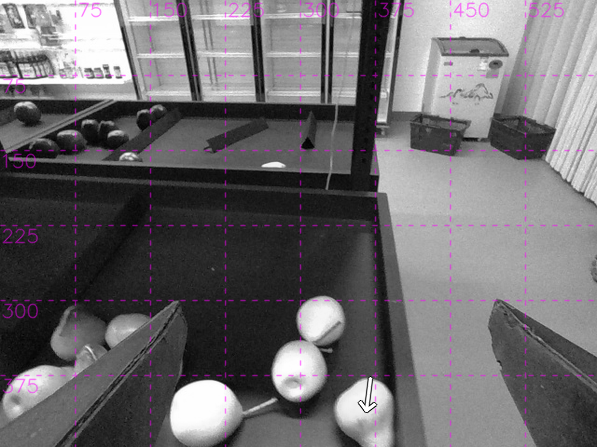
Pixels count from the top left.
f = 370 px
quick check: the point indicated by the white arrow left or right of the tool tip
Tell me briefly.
Right, that's it.
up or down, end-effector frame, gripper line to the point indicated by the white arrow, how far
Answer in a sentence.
Go 33.5 centimetres down.
